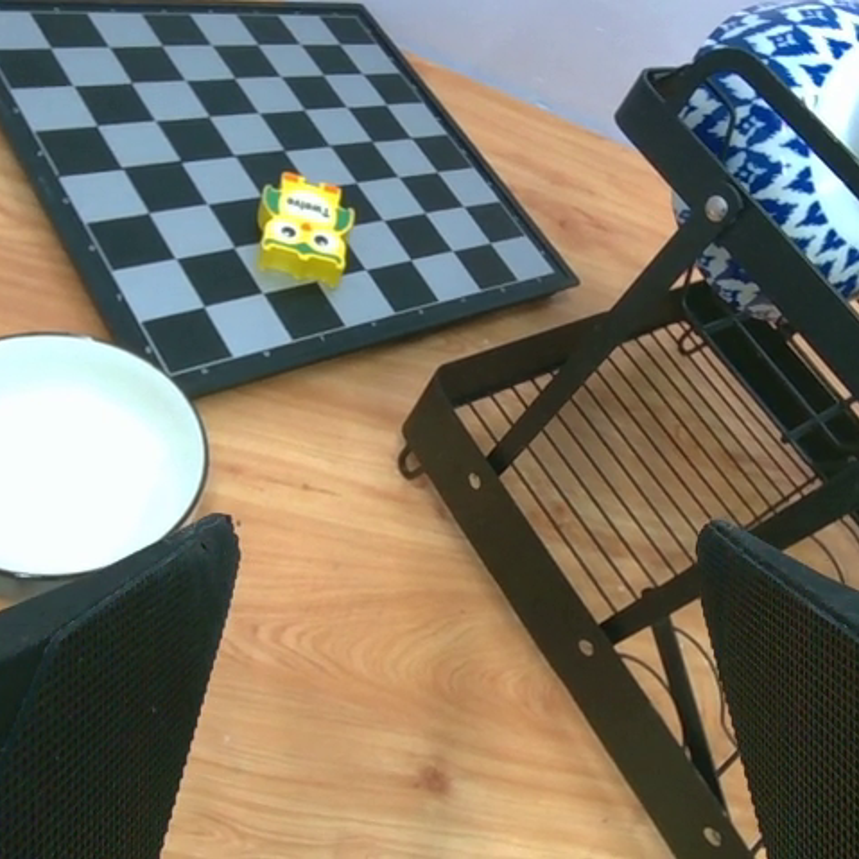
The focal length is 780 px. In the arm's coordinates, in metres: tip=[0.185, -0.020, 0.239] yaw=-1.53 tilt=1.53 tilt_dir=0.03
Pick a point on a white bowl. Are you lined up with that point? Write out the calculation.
White bowl: at (43, 438)
Going straight down, the gripper lands at: (247, 792)
Error right in the image ≈ -0.118 m
Error up in the image ≈ 0.122 m
Image right, in the arm's axes = (cos(yaw), sin(yaw)) = (cos(-1.53), sin(-1.53)) = (0.041, -0.999)
Image up, in the arm's axes = (-sin(yaw), cos(yaw)) = (0.999, 0.041)
Move = error right × image right + error up × image up = -0.118 × (0.041, -0.999) + 0.122 × (0.999, 0.041) = (0.117, 0.123) m
New position = tip + move = (0.185, -0.020) + (0.117, 0.123) = (0.302, 0.103) m
Length of the move = √(0.117² + 0.123²) = 0.170 m
Lined up (within 0.02 m)? 0.170 ≥ 0.02, so no
